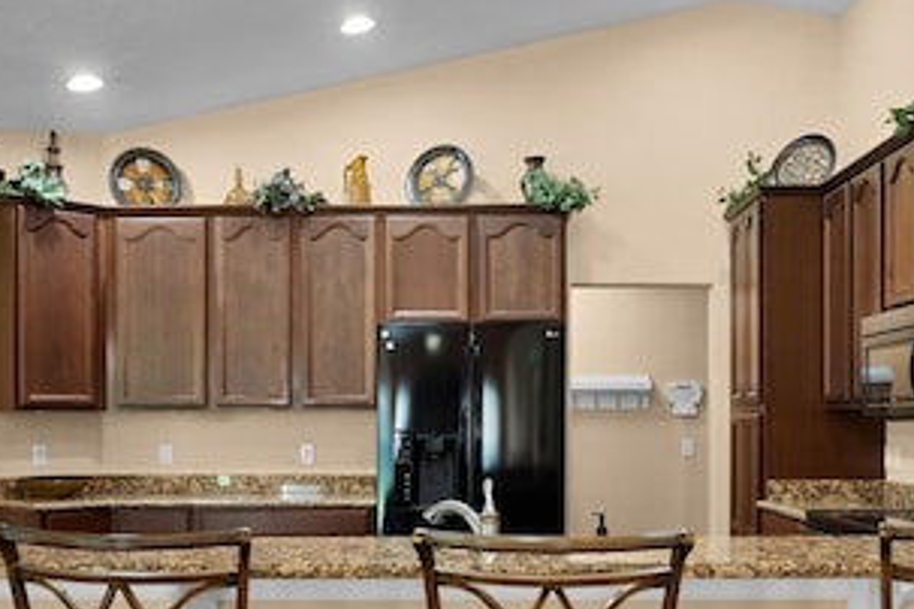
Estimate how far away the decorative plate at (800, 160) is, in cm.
503.9
